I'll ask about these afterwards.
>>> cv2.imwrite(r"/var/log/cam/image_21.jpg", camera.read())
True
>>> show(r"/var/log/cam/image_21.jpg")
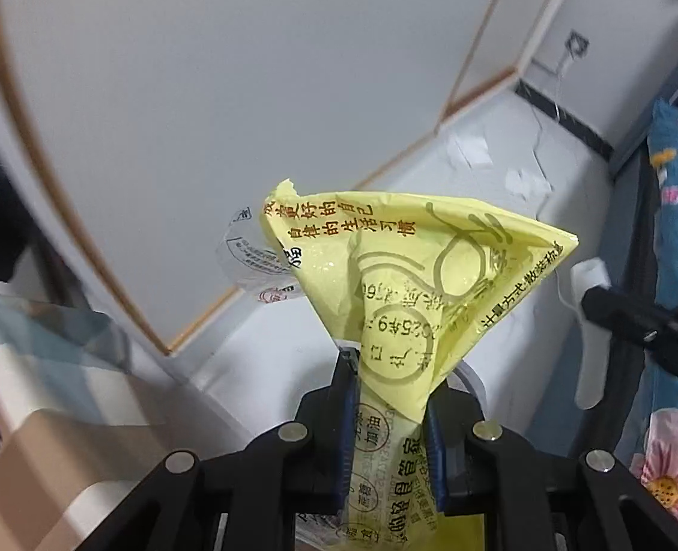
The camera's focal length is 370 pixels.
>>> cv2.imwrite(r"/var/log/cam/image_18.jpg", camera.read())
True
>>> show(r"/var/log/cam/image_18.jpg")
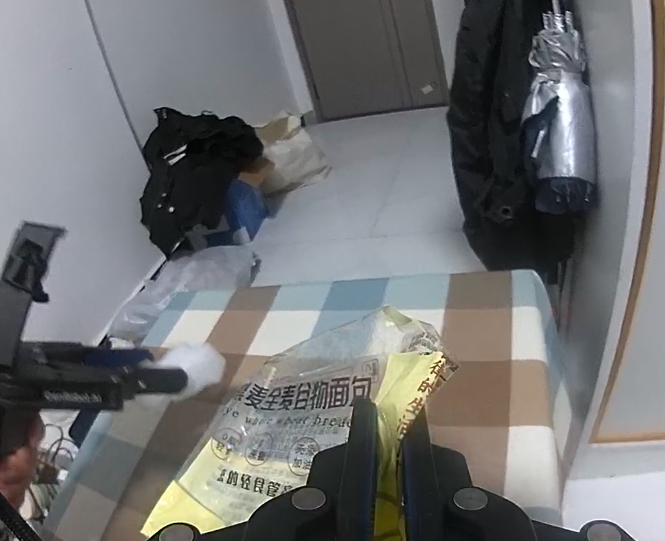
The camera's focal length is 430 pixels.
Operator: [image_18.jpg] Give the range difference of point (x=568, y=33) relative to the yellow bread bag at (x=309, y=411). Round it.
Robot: 23 centimeters
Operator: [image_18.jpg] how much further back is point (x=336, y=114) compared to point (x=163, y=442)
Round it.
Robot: 227 centimeters
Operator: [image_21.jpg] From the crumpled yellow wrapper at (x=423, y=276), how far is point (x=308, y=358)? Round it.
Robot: 60 centimeters
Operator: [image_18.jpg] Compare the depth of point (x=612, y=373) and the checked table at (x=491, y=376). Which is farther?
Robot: point (x=612, y=373)
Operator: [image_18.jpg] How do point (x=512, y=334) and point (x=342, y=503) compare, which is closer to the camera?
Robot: point (x=342, y=503)
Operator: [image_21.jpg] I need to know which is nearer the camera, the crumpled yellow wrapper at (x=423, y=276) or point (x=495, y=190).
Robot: the crumpled yellow wrapper at (x=423, y=276)
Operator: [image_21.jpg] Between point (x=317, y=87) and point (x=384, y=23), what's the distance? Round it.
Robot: 12 centimeters
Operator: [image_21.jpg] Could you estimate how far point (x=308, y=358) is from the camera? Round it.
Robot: 66 centimeters
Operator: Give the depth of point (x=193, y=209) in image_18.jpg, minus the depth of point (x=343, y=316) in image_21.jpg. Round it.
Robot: 114 centimeters
